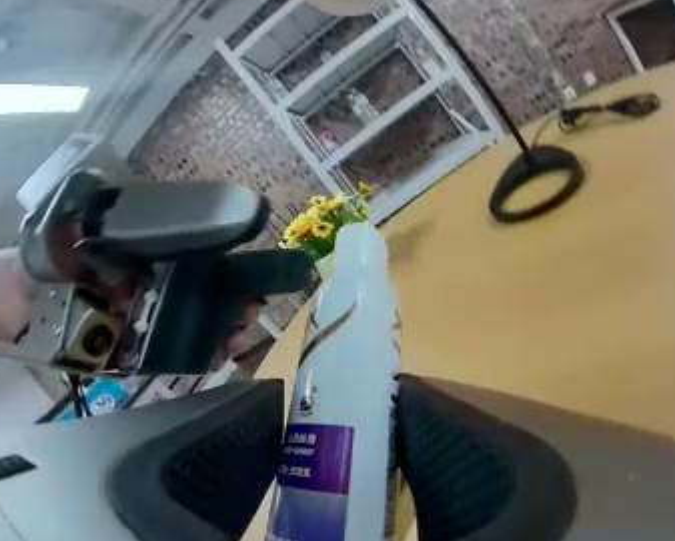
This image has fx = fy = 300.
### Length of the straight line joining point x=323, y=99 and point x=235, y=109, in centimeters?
approx. 77.1 cm

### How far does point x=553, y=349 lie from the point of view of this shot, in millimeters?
approx. 199 mm

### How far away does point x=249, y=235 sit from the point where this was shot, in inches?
approx. 4.8 in

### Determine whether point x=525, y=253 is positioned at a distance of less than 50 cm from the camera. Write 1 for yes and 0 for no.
1

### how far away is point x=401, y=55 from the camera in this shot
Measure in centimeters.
approx. 185.6 cm

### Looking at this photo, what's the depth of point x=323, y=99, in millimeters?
approx. 2068 mm

